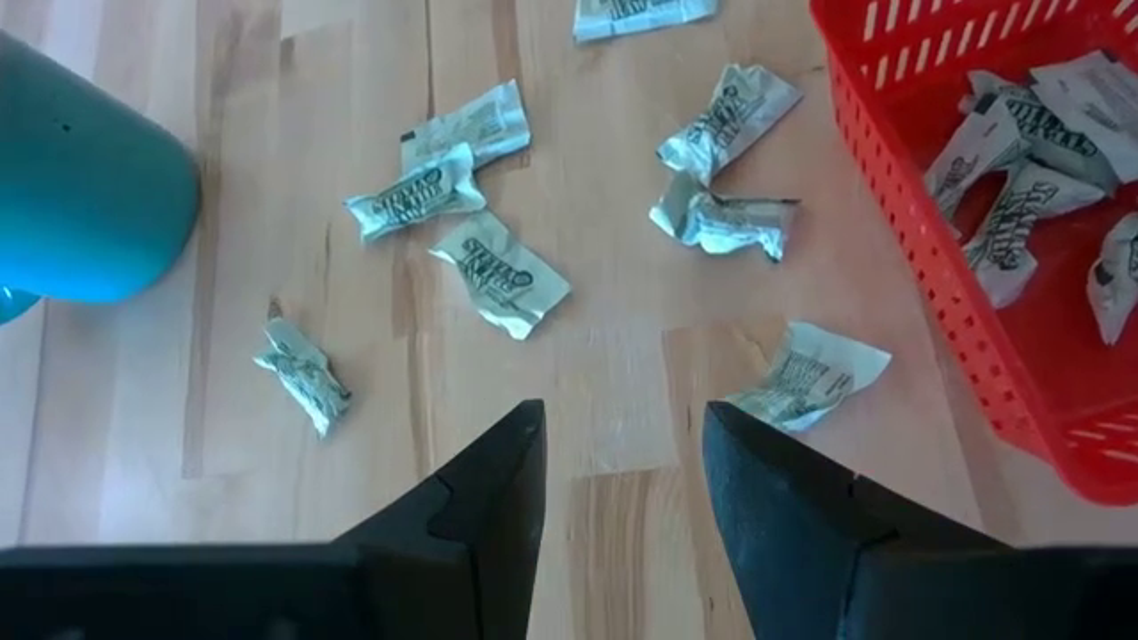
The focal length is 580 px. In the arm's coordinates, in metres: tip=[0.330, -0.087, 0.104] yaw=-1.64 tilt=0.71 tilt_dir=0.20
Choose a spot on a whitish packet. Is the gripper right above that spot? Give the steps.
Whitish packet: at (516, 285)
Spot straight below the gripper: (668, 470)
Error right in the image ≈ -0.055 m
Error up in the image ≈ 0.071 m
Image right, in the arm's axes = (cos(yaw), sin(yaw)) = (cos(-1.64), sin(-1.64)) = (-0.069, -0.998)
Image up, in the arm's axes = (-sin(yaw), cos(yaw)) = (0.998, -0.069)
Move = error right * image right + error up * image up = -0.055 * (-0.069, -0.998) + 0.071 * (0.998, -0.069) = (0.075, 0.050) m
New position = tip + move = (0.330, -0.087) + (0.075, 0.050) = (0.405, -0.037) m
Distance to move = sqrt(0.075^2 + 0.050^2) = 0.090 m
Lined up (within 0.02 m)? 0.090 >= 0.02, so no
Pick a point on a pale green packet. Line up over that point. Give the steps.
Pale green packet: at (432, 192)
Spot straight below the gripper: (668, 470)
Error right in the image ≈ -0.091 m
Error up in the image ≈ 0.114 m
Image right, in the arm's axes = (cos(yaw), sin(yaw)) = (cos(-1.64), sin(-1.64)) = (-0.069, -0.998)
Image up, in the arm's axes = (-sin(yaw), cos(yaw)) = (0.998, -0.069)
Move = error right * image right + error up * image up = -0.091 * (-0.069, -0.998) + 0.114 * (0.998, -0.069) = (0.120, 0.083) m
New position = tip + move = (0.330, -0.087) + (0.120, 0.083) = (0.450, -0.004) m
Distance to move = sqrt(0.120^2 + 0.083^2) = 0.146 m
Already lined up (within 0.02 m)? 0.146 >= 0.02, so no
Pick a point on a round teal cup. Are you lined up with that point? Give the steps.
Round teal cup: at (96, 169)
Spot straight below the gripper: (668, 470)
Error right in the image ≈ -0.227 m
Error up in the image ≈ 0.122 m
Image right, in the arm's axes = (cos(yaw), sin(yaw)) = (cos(-1.64), sin(-1.64)) = (-0.069, -0.998)
Image up, in the arm's axes = (-sin(yaw), cos(yaw)) = (0.998, -0.069)
Move = error right * image right + error up * image up = -0.227 * (-0.069, -0.998) + 0.122 * (0.998, -0.069) = (0.137, 0.218) m
New position = tip + move = (0.330, -0.087) + (0.137, 0.218) = (0.467, 0.131) m
Distance to move = sqrt(0.137^2 + 0.218^2) = 0.257 m
Lined up (within 0.02 m)? 0.257 >= 0.02, so no
